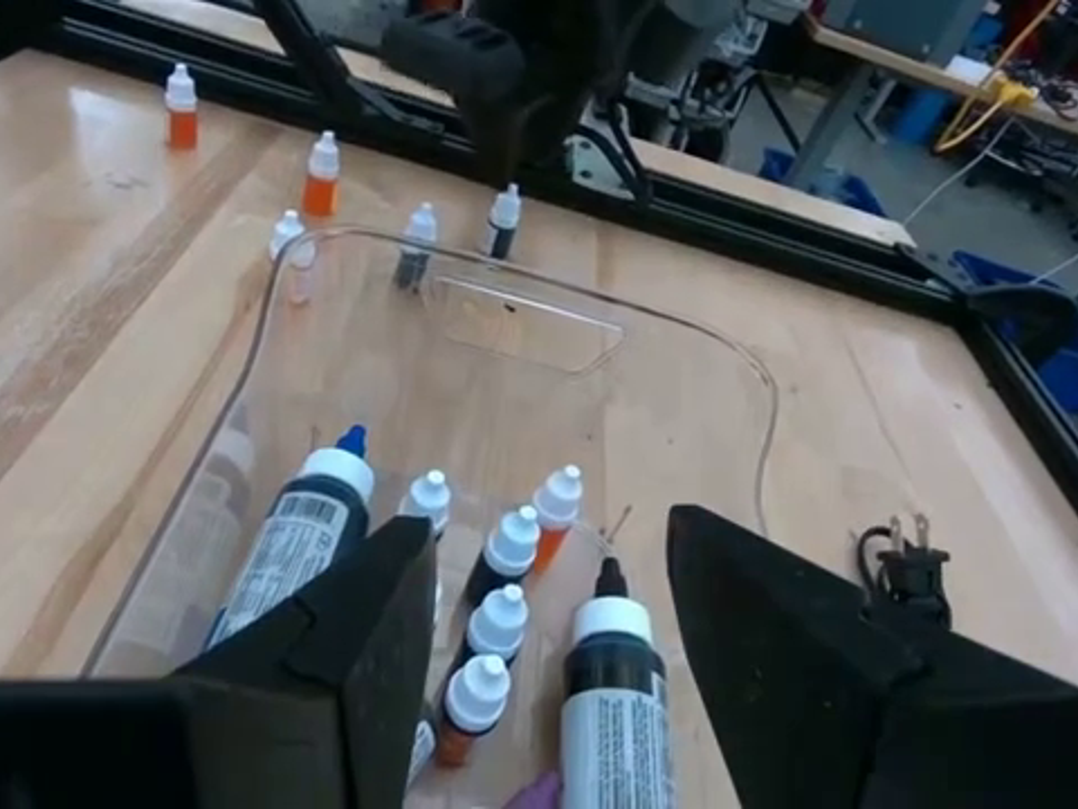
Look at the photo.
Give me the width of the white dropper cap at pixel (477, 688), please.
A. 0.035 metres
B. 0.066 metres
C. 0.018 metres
C. 0.018 metres
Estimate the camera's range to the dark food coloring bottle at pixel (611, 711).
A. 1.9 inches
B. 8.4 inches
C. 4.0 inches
B. 8.4 inches
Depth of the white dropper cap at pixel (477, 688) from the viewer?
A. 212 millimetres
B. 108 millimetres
A. 212 millimetres
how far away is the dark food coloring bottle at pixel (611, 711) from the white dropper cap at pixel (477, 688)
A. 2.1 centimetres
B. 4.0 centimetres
B. 4.0 centimetres
